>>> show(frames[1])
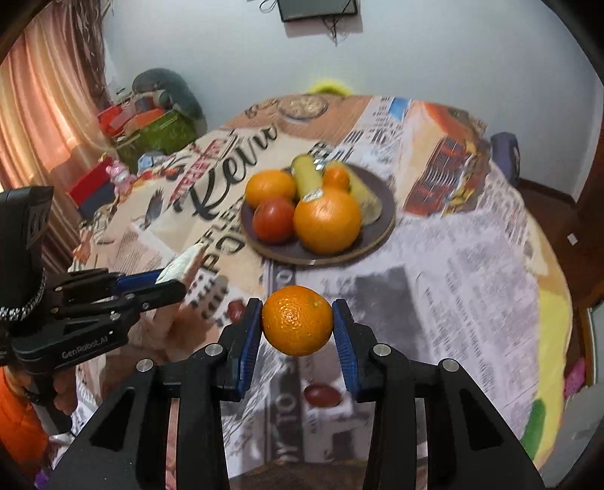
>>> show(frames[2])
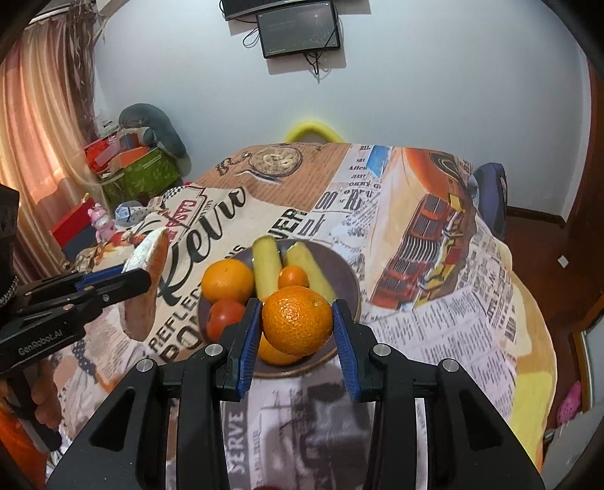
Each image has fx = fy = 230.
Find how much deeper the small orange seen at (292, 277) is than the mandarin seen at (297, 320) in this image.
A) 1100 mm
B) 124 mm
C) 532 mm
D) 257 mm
B
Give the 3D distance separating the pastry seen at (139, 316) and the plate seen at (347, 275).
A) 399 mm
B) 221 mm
B
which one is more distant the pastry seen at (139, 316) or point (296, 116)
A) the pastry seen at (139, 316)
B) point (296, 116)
B
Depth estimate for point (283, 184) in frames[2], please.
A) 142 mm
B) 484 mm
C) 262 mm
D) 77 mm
B
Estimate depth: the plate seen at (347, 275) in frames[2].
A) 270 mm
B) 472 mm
A
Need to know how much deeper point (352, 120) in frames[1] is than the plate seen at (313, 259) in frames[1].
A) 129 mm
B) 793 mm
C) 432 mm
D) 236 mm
D
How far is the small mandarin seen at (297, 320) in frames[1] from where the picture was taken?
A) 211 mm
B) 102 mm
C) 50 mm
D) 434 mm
B
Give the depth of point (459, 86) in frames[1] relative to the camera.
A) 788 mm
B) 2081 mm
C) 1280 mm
A
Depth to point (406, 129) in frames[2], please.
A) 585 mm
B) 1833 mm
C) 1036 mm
C
